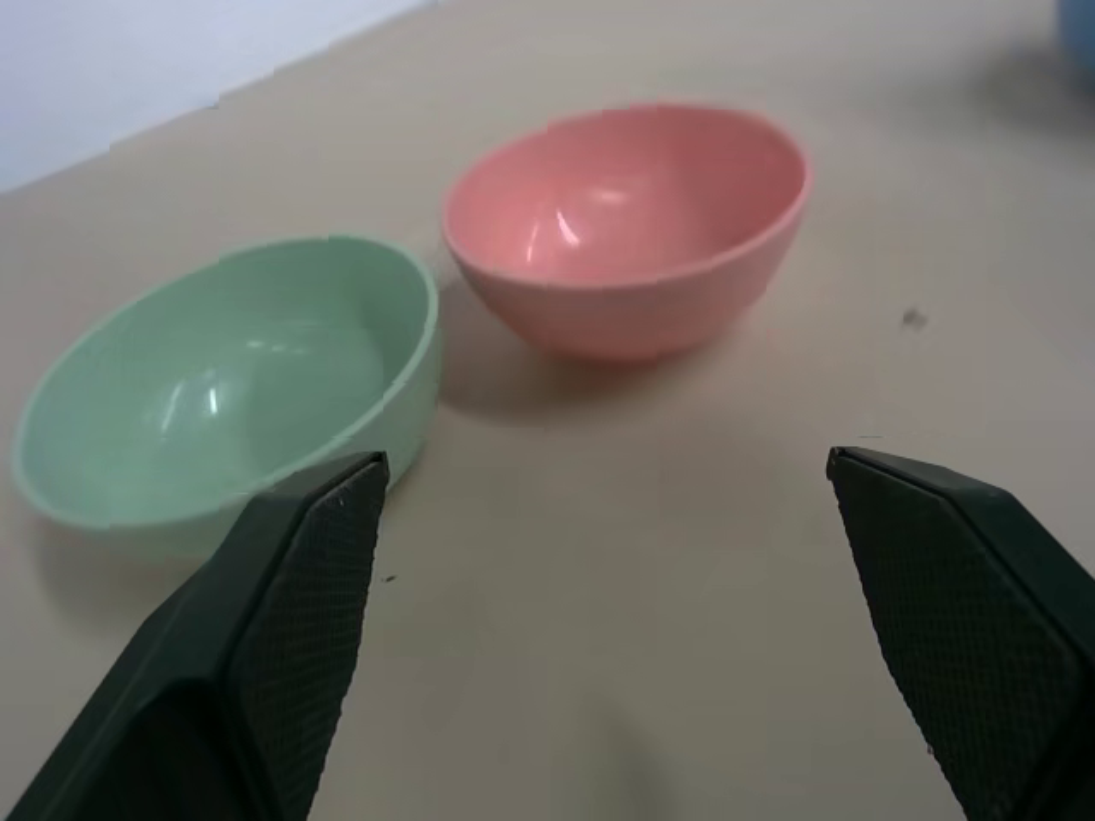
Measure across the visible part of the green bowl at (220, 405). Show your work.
True size ≈ 12.4 cm
Opposite edges: (16, 482), (437, 324)
Apparent size = √((437 − 16)² + (482 − 324)²) = 450 px
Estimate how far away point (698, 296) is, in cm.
20.0
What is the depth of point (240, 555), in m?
0.07
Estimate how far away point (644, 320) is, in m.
0.20
